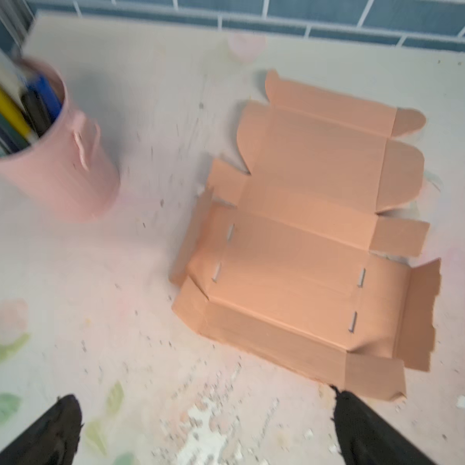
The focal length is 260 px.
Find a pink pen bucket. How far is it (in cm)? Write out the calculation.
Location: (64, 171)
Edges: (25, 194), (82, 111)
Apparent size = √((82 − 25)² + (194 − 111)²) = 101 px
Real size ≈ 9.3 cm
Distance from the camera = focal length × real size ÷ apparent size = 260 × 9.3 ÷ 101 = 23.9 cm
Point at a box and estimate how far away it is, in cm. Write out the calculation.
Location: (297, 289)
Edges: (283, 366), (379, 104)
Apparent size = √((379 − 283)² + (366 − 104)²) = 279 px
Real size ≈ 32.5 cm
Distance from the camera = focal length × real size ÷ apparent size = 260 × 32.5 ÷ 279 = 30.3 cm
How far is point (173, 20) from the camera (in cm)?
38.9
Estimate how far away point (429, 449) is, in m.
0.239
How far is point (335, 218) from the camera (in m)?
0.298
